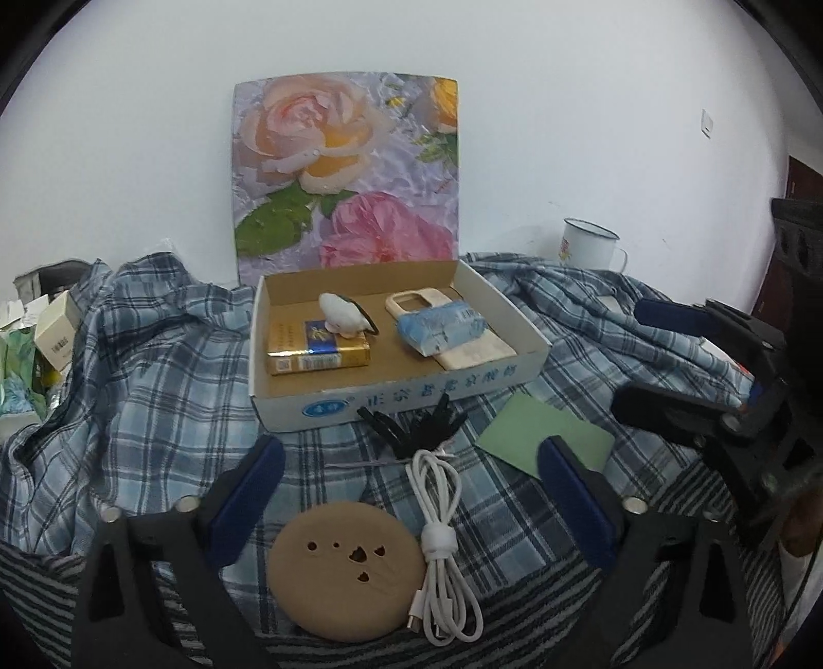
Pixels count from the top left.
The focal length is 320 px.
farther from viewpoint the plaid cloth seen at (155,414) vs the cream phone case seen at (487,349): cream phone case
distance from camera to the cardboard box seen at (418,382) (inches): 8.5
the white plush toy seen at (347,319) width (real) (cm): 2.8
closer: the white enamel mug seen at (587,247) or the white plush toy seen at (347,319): white plush toy
